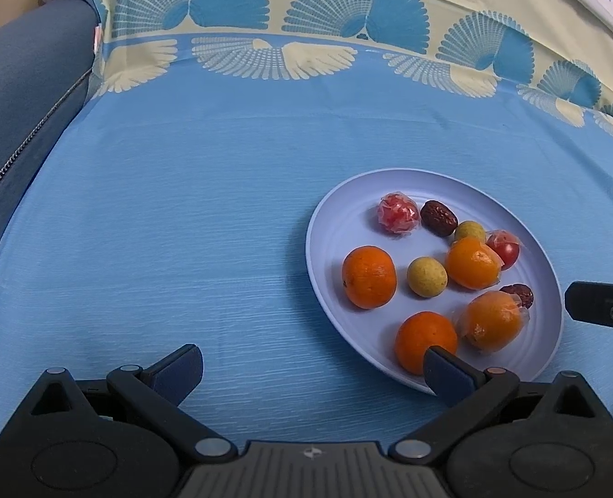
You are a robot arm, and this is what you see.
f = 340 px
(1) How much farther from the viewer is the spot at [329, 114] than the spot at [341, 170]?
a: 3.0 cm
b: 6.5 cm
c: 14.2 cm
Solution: b
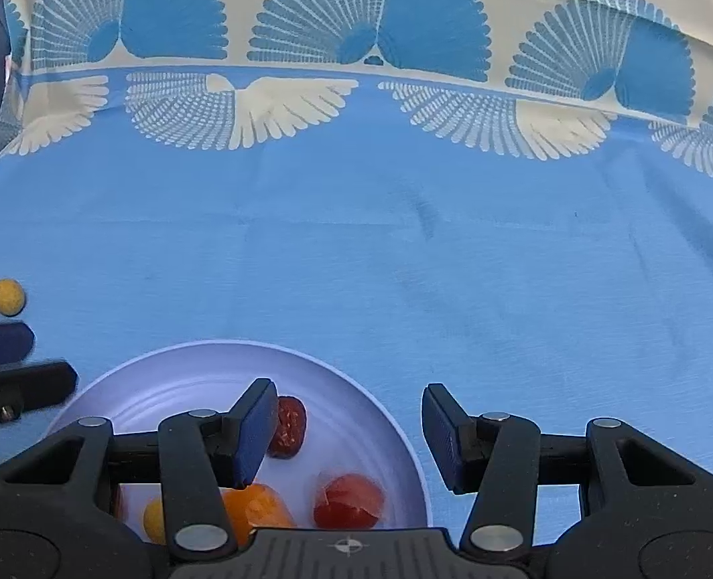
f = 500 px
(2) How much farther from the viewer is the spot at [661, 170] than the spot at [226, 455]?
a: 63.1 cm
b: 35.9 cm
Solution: b
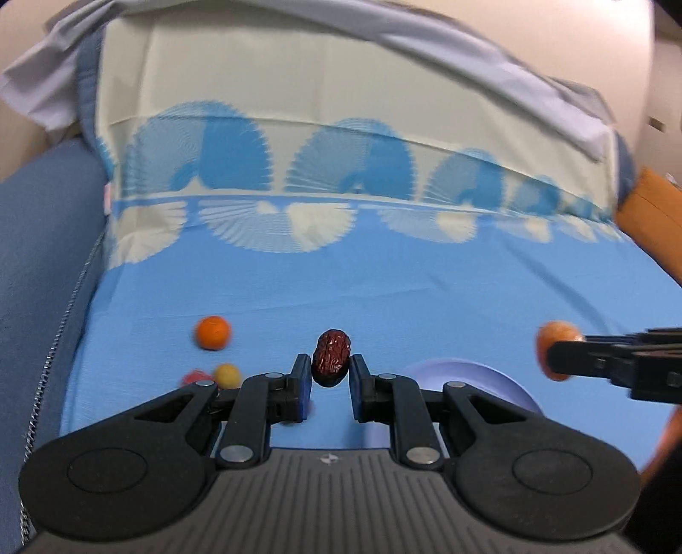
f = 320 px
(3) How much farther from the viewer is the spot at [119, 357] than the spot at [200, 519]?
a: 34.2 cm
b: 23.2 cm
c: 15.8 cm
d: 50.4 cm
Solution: b
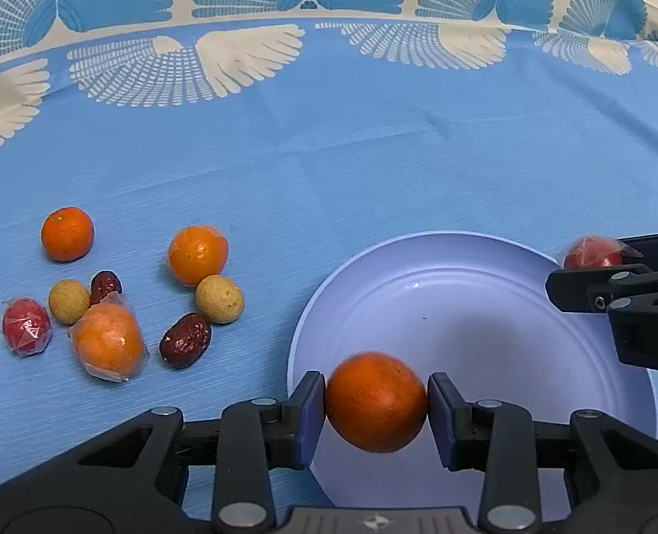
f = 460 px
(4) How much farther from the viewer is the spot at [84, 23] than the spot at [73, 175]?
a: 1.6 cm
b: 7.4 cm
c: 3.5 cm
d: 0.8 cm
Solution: b
